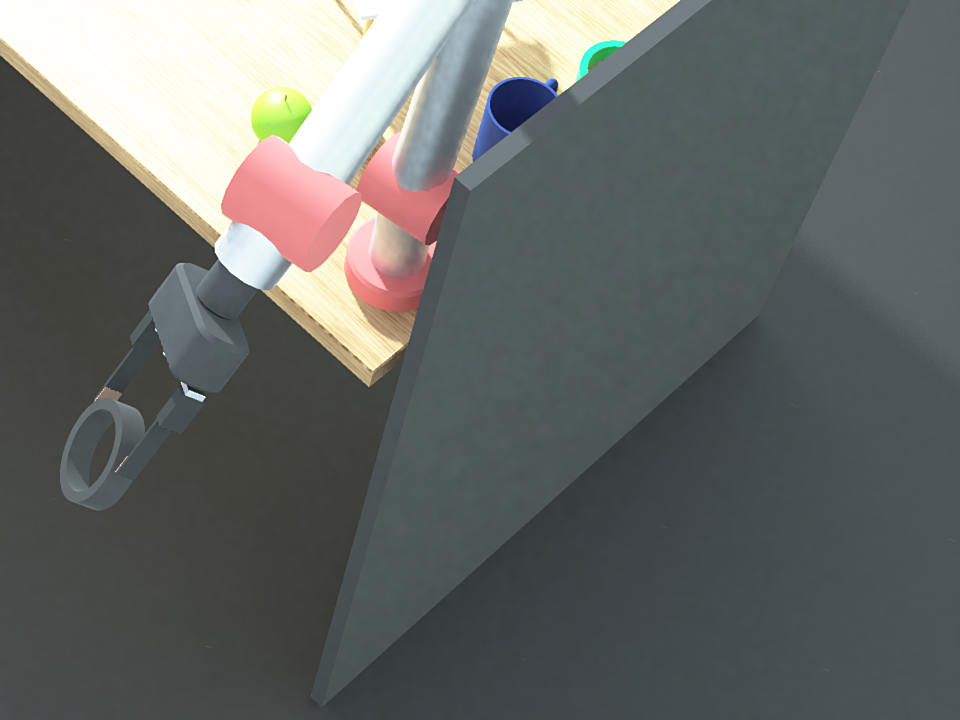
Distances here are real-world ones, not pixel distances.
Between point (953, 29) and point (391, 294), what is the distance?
1667 millimetres

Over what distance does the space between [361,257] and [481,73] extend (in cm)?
32.5

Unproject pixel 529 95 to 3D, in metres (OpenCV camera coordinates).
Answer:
(0.054, -0.288, 2.819)

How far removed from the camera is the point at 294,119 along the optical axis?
9.071 feet

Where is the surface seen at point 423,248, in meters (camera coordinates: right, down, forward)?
(-0.058, -0.115, 2.674)

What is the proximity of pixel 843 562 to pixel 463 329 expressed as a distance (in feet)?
3.551

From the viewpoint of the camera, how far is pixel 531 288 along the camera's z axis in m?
2.701

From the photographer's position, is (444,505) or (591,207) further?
(444,505)

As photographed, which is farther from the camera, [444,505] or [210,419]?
[210,419]

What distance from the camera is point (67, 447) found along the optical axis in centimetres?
229.8

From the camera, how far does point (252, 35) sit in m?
2.887

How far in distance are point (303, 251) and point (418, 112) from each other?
1.381 feet

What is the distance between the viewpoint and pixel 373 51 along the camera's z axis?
218.8 centimetres

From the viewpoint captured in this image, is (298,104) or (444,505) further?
(444,505)

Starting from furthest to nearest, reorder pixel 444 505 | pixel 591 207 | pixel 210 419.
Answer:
pixel 210 419, pixel 444 505, pixel 591 207

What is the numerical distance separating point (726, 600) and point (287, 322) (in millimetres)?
711

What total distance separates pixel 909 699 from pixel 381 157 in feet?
4.092

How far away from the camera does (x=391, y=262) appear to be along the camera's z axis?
2685 millimetres

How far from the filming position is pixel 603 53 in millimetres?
2944

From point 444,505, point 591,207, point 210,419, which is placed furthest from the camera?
point 210,419

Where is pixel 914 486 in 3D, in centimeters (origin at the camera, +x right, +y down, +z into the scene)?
(60.5, 17.6, 360.0)

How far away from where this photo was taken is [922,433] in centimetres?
364.9

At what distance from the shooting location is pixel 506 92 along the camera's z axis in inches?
110.67
